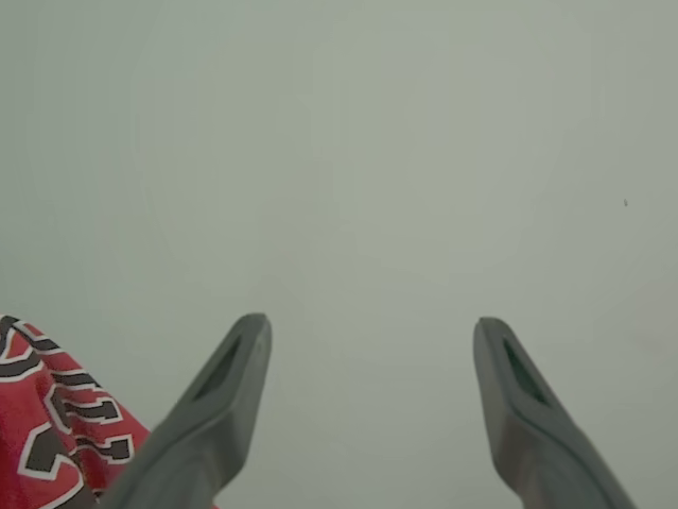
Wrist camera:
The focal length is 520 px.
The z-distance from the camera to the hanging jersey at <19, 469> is 192 mm.
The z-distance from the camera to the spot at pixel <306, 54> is 646 mm.
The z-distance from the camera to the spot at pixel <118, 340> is 807 mm.
